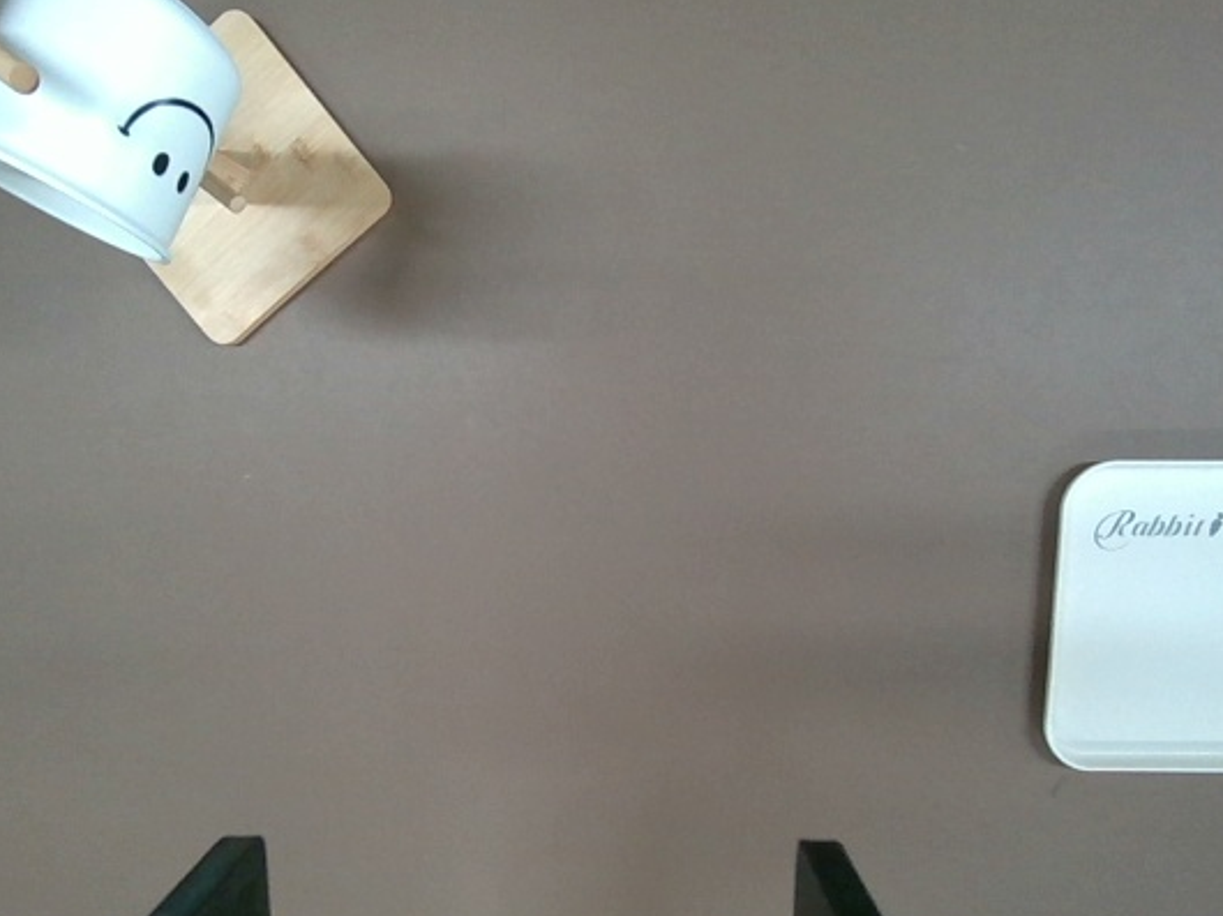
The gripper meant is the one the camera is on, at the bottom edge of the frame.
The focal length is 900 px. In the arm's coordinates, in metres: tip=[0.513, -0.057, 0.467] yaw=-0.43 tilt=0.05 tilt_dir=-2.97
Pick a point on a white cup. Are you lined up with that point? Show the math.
White cup: pixel (107, 146)
Where the gripper would land: (603, 558)
Error right in the picture ≈ -0.166 m
Error up in the picture ≈ 0.191 m
Picture right, in the arm's axes = (cos(yaw), sin(yaw)) = (cos(-0.43), sin(-0.43)) = (0.909, -0.417)
Picture up, in the arm's axes = (-sin(yaw), cos(yaw)) = (0.417, 0.909)
Move = error right * picture right + error up * picture up = -0.166 * (0.909, -0.417) + 0.191 * (0.417, 0.909) = (-0.071, 0.243) m
Target = tip + move = (0.513, -0.057) + (-0.071, 0.243) = (0.442, 0.186) m
Length of the move = sqrt((-0.071)^2 + 0.243^2) = 0.253 m
Lined up (within 0.02 m)? 0.253 >= 0.02, so no
